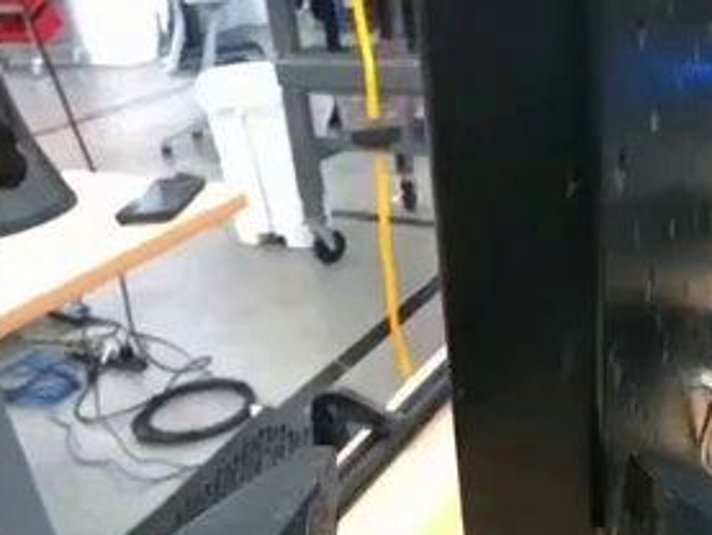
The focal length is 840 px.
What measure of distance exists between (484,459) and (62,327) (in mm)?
2953

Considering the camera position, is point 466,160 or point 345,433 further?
point 345,433

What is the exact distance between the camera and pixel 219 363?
251.8 centimetres

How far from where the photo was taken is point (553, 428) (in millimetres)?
93

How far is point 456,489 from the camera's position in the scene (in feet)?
1.92

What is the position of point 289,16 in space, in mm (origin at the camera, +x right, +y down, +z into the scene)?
(-211, -811, 2812)

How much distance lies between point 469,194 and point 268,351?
99.05 inches

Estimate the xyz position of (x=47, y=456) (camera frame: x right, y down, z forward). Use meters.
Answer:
(-0.787, 0.486, 2.158)

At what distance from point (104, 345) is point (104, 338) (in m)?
0.06

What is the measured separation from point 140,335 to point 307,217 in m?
0.83

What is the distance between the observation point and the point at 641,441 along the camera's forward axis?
0.357 feet

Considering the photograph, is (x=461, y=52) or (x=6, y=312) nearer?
(x=461, y=52)

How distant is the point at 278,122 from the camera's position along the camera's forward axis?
3.16 metres

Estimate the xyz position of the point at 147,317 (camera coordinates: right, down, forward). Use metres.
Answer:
(-0.706, 0.176, 2.903)

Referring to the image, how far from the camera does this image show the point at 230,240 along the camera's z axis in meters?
3.56

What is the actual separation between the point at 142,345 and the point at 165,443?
583 millimetres

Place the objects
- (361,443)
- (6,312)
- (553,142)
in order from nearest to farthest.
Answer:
(553,142)
(361,443)
(6,312)

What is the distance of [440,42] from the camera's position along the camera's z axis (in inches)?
3.27

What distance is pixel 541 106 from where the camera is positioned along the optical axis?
3.22 inches

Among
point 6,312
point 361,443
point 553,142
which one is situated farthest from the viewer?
point 6,312

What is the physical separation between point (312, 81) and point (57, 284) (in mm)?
1998

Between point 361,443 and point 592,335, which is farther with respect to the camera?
point 361,443

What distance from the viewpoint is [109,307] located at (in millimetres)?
2937
